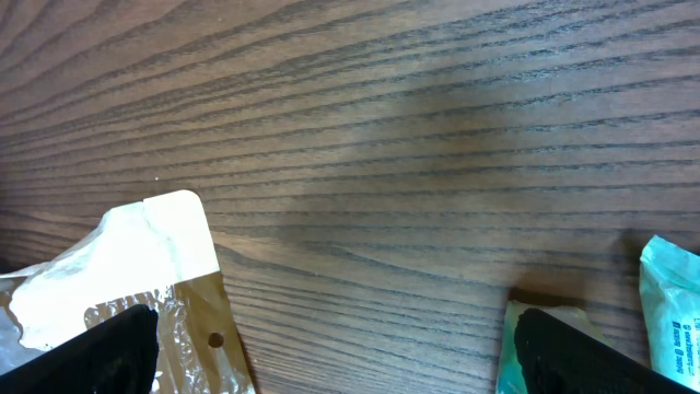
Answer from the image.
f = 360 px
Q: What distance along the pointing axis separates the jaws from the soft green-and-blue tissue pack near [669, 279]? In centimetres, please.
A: 1.0 cm or so.
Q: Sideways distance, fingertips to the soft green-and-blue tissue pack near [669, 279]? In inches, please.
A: 3.6 in to the right, roughly.
